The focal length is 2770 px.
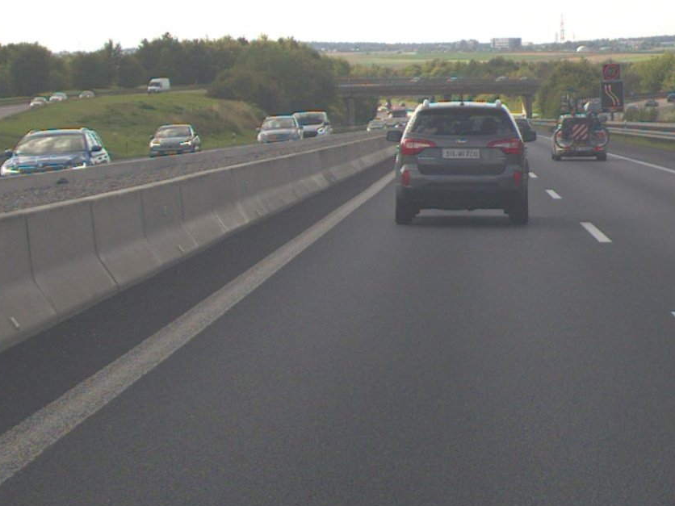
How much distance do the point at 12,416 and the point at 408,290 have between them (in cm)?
1018

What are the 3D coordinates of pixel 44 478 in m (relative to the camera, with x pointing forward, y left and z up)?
(11.65, 1.22, -0.93)

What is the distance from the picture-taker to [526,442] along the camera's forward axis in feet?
42.7

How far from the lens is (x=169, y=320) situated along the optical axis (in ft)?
67.4

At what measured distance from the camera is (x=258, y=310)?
71.1 ft

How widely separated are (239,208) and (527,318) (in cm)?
1367

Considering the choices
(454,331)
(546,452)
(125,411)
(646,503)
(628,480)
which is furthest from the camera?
(454,331)

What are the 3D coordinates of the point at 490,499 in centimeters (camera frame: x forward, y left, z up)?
(1106, -61, -98)

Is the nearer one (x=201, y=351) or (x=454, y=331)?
(x=201, y=351)

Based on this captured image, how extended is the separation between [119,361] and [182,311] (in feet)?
14.4

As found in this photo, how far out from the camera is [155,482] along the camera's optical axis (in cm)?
1164

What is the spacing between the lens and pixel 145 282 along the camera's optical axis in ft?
78.0

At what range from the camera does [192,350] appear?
59.4ft

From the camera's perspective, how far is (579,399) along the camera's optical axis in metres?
15.0

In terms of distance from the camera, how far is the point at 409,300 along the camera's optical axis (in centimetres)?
2276

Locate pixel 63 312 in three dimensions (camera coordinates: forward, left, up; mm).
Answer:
(19396, 1903, -411)

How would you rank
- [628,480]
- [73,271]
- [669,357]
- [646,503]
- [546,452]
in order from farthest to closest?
[73,271] → [669,357] → [546,452] → [628,480] → [646,503]

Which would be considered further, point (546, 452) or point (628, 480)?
point (546, 452)

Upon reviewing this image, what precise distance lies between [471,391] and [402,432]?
2.00 m

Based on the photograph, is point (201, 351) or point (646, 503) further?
point (201, 351)

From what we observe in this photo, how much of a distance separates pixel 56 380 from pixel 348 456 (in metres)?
3.98

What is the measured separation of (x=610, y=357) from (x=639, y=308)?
14.2 feet

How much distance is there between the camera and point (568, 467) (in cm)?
1205
